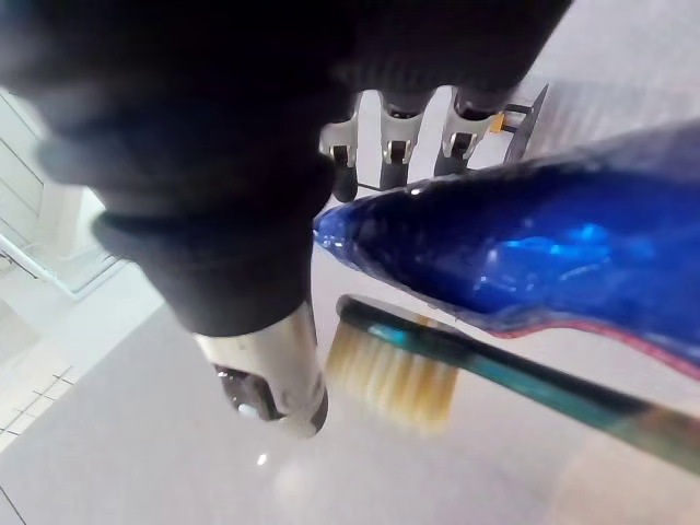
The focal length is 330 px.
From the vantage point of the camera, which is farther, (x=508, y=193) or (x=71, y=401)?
(x=71, y=401)

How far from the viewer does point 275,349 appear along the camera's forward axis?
72 mm

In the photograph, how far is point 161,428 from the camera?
0.807 m

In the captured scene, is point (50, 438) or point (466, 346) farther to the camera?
point (50, 438)

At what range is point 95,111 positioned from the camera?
4.2cm

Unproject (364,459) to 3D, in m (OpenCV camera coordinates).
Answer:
(0.058, 0.447, 0.795)

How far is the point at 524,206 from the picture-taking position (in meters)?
0.061

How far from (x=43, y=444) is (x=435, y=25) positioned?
3.721 ft

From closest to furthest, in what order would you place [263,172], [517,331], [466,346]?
[263,172] < [517,331] < [466,346]

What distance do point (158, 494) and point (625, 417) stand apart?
0.943m

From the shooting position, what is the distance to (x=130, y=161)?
0.151 ft

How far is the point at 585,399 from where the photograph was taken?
8.3 cm

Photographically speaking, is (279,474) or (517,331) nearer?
(517,331)

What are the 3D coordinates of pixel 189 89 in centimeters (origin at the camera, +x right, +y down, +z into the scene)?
(-1.9, -2.3, 4.1)

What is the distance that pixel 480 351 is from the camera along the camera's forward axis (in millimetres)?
94

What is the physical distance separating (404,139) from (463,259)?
105mm

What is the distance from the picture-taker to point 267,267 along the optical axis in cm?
6.1

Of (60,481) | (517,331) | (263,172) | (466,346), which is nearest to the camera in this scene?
(263,172)

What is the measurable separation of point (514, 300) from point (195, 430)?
917mm

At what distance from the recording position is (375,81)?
0.077 m

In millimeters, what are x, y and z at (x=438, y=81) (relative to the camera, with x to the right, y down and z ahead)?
(23, -46, 79)
